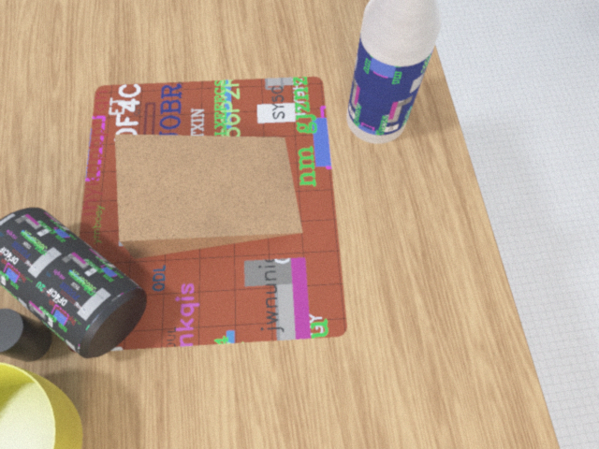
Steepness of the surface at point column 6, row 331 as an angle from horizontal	0 degrees
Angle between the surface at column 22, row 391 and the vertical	90 degrees
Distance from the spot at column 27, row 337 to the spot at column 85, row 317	58 millimetres
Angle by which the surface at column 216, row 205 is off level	16 degrees
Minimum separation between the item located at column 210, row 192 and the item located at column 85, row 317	17 millimetres
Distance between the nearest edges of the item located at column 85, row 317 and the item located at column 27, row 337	4 millimetres
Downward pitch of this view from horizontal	67 degrees
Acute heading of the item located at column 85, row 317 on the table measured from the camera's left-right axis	37 degrees
